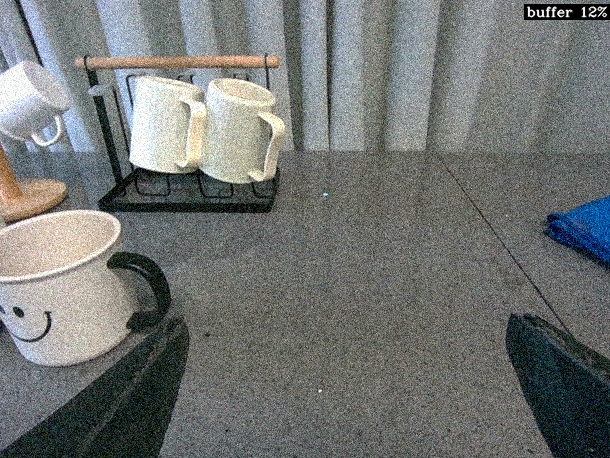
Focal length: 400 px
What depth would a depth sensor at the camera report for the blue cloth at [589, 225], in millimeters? 411
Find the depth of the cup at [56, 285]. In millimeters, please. 247
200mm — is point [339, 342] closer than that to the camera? No
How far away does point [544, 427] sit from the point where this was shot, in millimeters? 86
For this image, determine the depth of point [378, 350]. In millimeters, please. 298
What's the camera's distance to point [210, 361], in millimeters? 290
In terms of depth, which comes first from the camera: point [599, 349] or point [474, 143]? point [599, 349]
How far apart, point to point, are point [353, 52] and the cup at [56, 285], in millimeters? 563
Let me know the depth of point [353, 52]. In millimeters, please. 643
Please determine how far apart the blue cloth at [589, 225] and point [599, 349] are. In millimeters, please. 166
